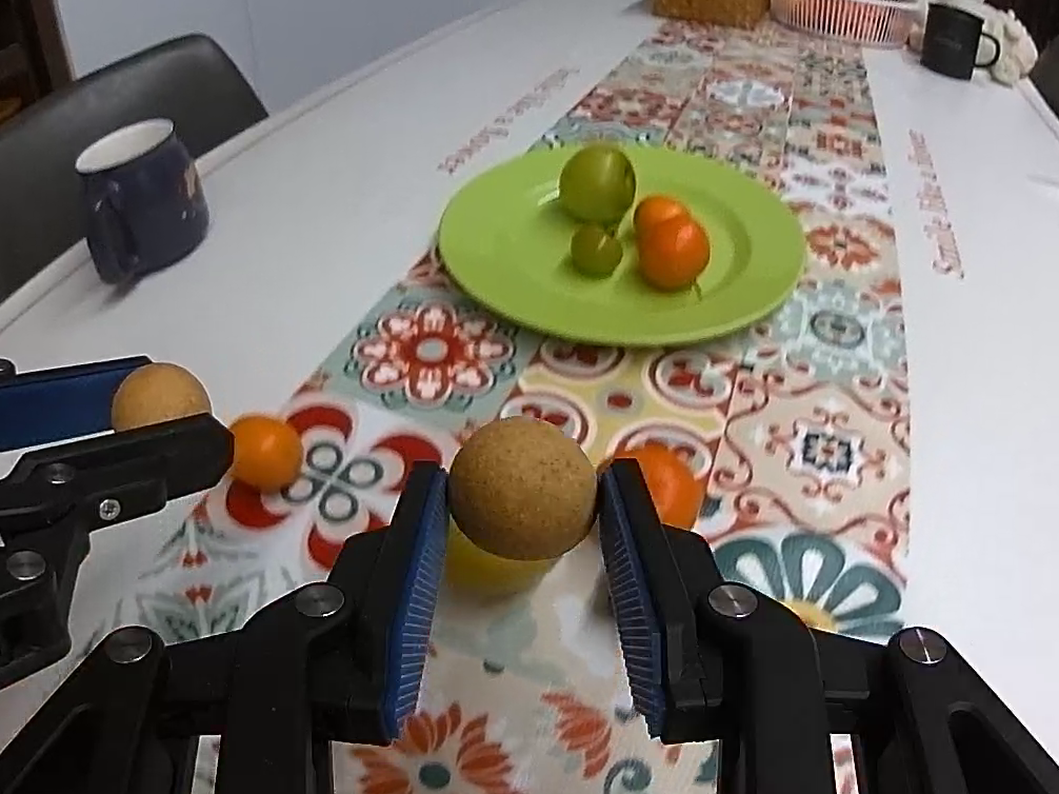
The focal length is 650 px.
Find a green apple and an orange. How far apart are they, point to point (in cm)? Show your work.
Green apple: pixel (598, 180), depth ≈ 38.3 cm
Orange: pixel (264, 445), depth ≈ 24.8 cm
Difference across the image ≈ 20.1 cm
Depth difference = 38.3 − 24.8 = 13.5 cm
Straight-line distance = √(difference across the image² + depth difference²) = √(20.1² + 13.5²) = 24.2 cm
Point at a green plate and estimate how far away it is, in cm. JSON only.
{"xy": [504, 237], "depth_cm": 39.8}
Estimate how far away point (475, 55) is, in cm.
74.7
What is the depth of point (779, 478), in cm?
25.5
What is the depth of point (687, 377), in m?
0.306
